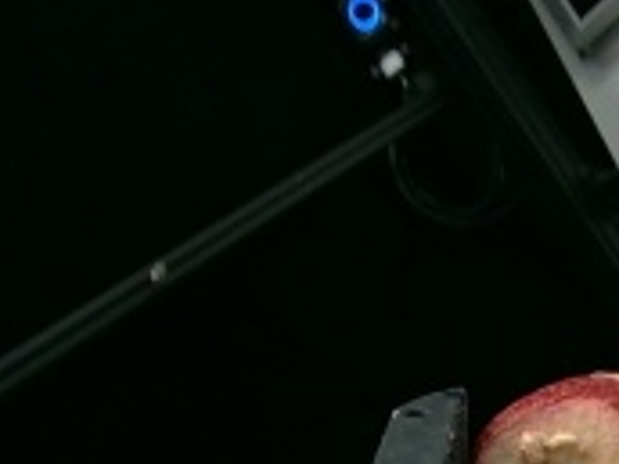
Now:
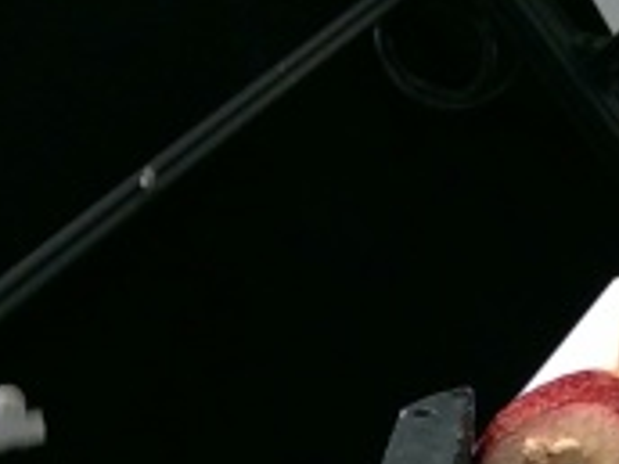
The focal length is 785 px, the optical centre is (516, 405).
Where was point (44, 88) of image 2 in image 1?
[70, 181]
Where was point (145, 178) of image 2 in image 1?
[156, 272]
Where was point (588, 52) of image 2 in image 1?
[591, 184]
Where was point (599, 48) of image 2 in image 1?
[602, 181]
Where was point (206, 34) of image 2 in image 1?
[231, 142]
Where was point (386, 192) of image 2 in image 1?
[388, 300]
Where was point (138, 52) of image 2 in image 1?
[164, 154]
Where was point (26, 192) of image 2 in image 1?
[39, 277]
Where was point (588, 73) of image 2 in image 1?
[589, 204]
